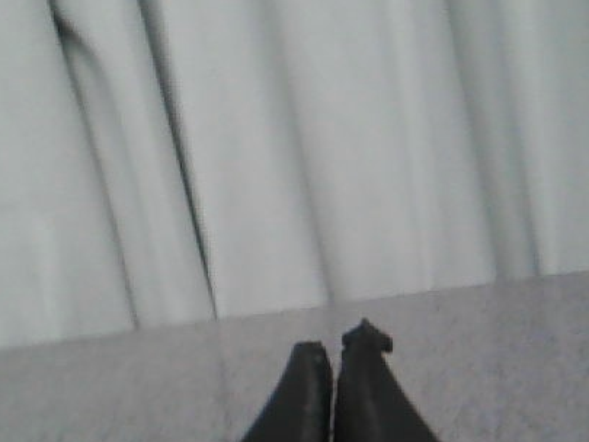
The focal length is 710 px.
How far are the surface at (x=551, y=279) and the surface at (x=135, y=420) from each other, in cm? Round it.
38 cm

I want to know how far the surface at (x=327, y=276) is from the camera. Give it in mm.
The depth is 691 mm.

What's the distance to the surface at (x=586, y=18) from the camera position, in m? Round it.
I'd estimate 0.63 m.

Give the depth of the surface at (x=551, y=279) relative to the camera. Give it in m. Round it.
0.64 m or so.

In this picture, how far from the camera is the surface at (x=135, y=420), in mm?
The depth is 485 mm.

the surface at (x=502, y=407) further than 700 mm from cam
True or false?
false

